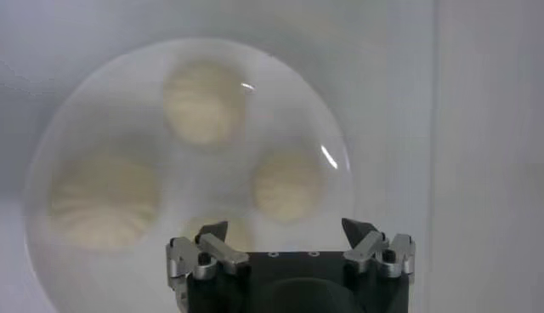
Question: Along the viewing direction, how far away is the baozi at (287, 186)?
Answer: Around 0.325 metres

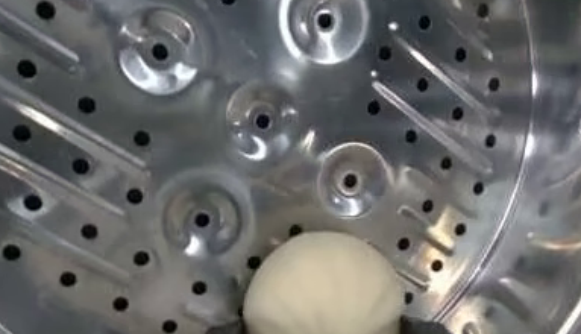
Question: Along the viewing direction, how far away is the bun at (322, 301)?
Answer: Around 0.222 metres

